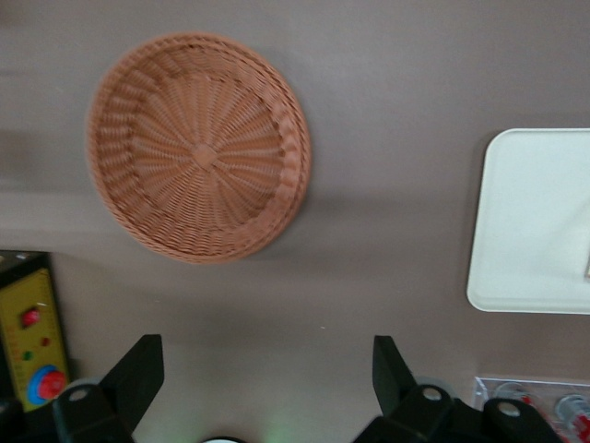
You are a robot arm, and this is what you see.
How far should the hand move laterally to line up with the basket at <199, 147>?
12.2 cm to the left
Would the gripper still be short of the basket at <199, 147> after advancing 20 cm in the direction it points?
yes
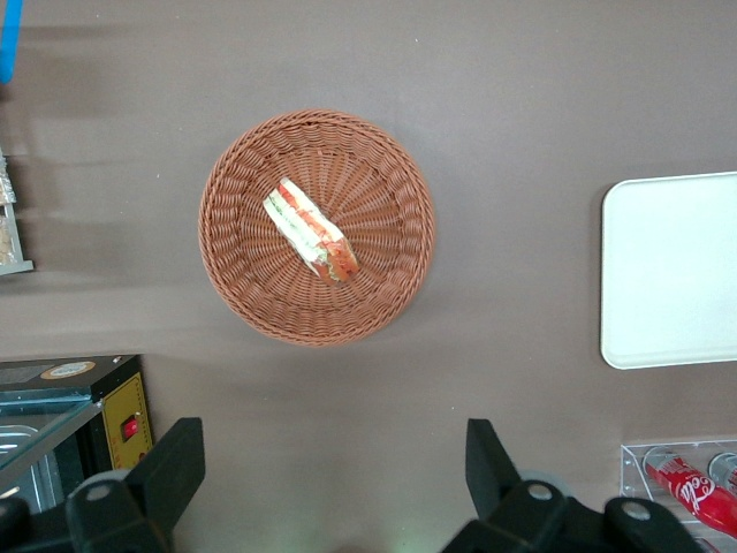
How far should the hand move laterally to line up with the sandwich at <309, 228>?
5.6 cm to the left
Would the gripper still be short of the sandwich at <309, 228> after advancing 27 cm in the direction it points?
yes
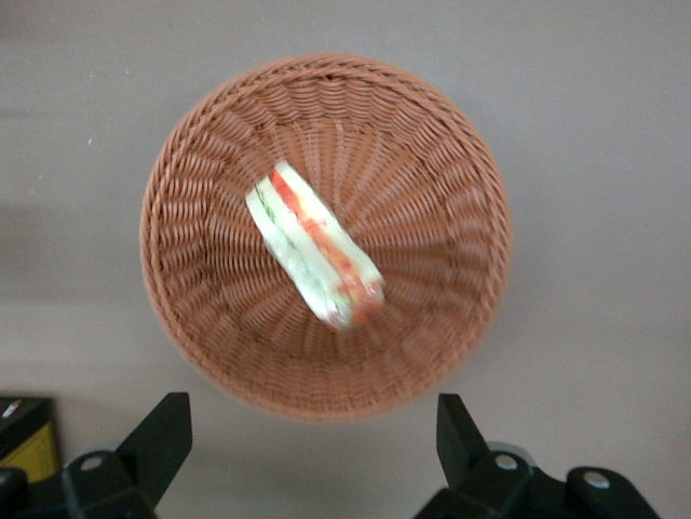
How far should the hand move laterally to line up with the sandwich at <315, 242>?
0.9 cm to the left
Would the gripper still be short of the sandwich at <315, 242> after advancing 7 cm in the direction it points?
yes
